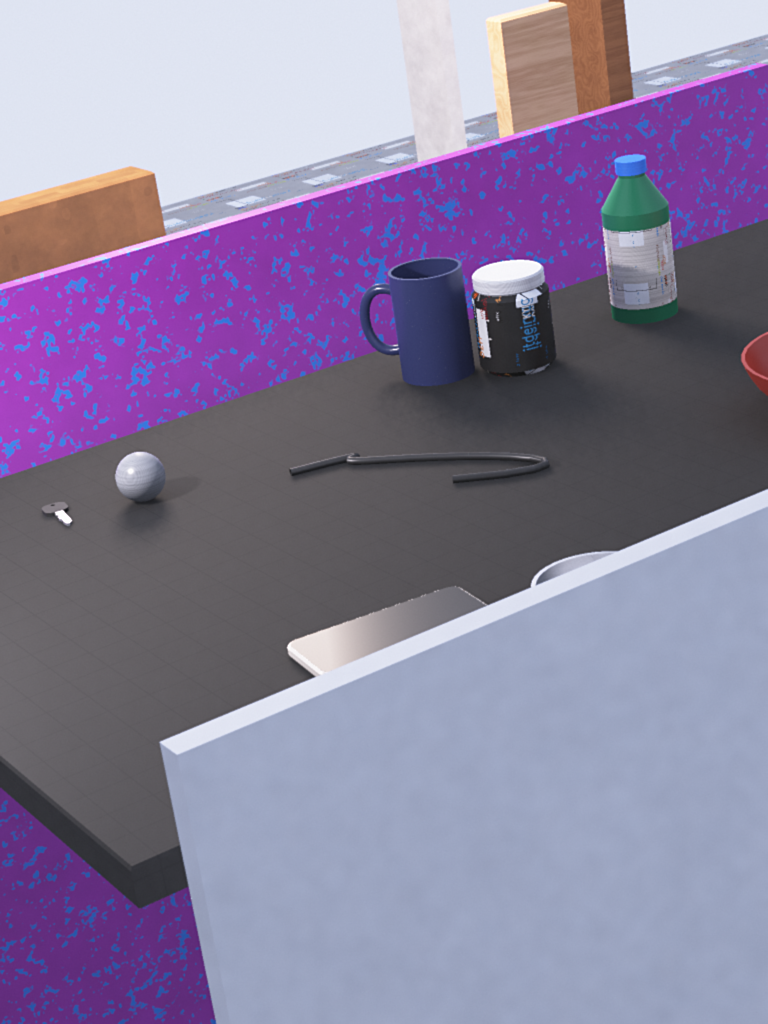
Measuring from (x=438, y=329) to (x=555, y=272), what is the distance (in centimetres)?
53.9

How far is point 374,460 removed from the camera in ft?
6.113

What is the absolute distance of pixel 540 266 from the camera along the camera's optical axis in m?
2.016

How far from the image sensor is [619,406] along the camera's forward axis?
6.282ft

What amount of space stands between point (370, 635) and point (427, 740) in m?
0.305

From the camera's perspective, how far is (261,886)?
1.194 m

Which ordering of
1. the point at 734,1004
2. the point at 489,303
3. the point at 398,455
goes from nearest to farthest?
the point at 734,1004 → the point at 398,455 → the point at 489,303

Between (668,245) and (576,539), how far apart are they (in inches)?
21.36

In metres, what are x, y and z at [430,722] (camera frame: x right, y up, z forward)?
(0.026, -0.120, 1.231)

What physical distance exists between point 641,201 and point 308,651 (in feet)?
2.454

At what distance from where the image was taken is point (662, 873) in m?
1.365

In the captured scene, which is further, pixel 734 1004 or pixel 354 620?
pixel 354 620

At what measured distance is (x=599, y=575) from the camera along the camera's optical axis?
127.6 cm

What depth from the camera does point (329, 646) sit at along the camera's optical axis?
1.525 metres

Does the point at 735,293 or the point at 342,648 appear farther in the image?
the point at 735,293

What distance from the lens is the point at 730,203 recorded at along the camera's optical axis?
2642mm

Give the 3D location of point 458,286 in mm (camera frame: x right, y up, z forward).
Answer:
(69, 210, 2015)
